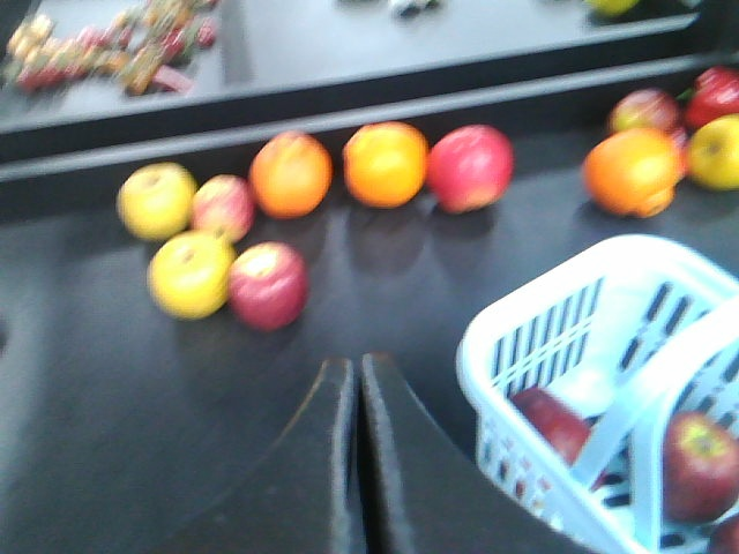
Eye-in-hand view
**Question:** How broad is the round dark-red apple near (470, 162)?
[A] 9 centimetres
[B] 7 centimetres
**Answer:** [A]

